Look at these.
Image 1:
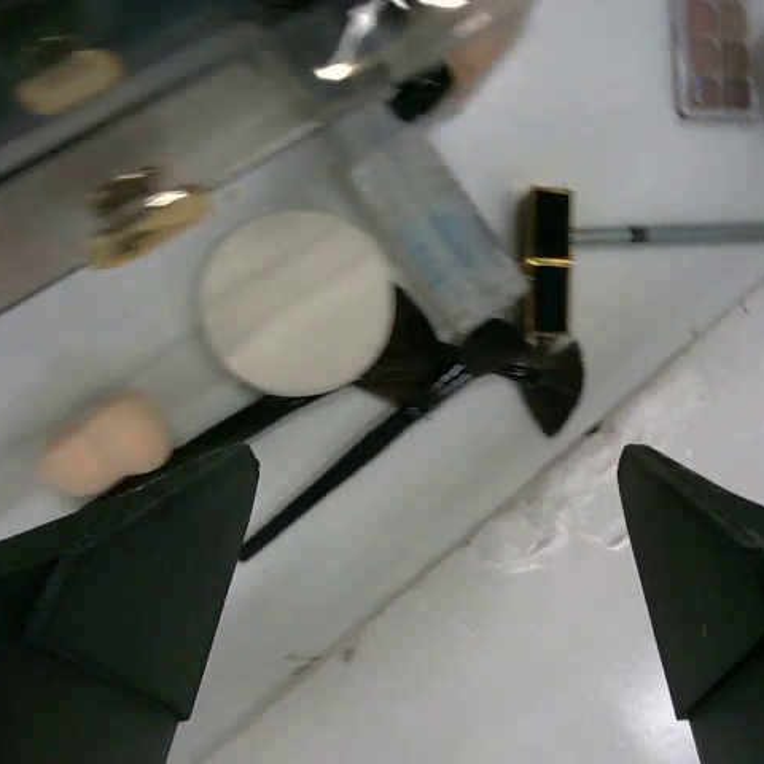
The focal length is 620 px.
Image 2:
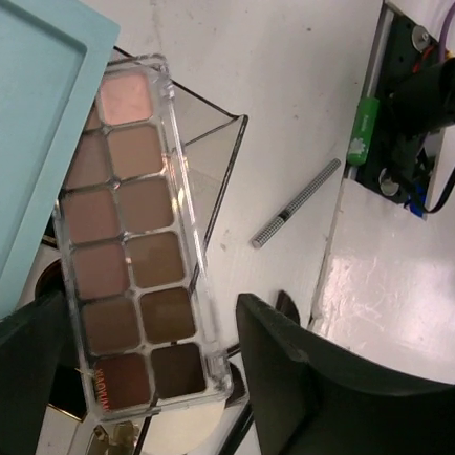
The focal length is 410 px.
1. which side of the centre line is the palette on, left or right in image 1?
right
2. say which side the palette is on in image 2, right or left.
left
